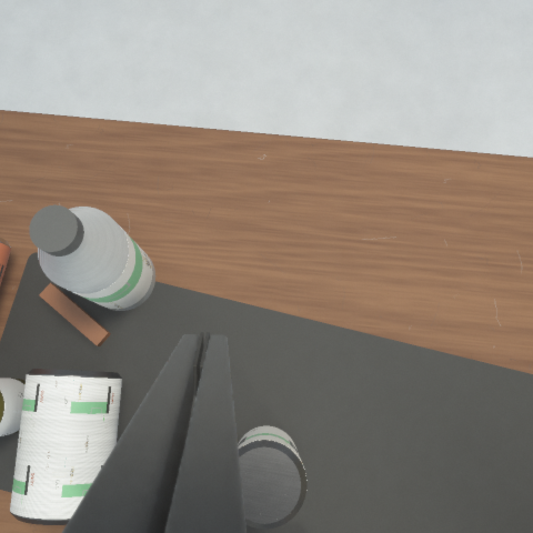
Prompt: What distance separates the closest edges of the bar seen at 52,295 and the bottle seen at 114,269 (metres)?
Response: 0.013

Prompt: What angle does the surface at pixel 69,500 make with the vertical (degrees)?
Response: 64

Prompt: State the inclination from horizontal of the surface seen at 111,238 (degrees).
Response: 63

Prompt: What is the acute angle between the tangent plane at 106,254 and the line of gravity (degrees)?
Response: 27

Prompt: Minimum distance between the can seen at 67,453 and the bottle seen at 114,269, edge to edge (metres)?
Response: 0.054

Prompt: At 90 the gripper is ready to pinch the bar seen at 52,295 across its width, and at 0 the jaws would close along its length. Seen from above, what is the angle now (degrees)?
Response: 38

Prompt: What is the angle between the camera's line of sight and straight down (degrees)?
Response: 12

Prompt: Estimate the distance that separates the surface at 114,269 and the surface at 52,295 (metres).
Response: 0.136

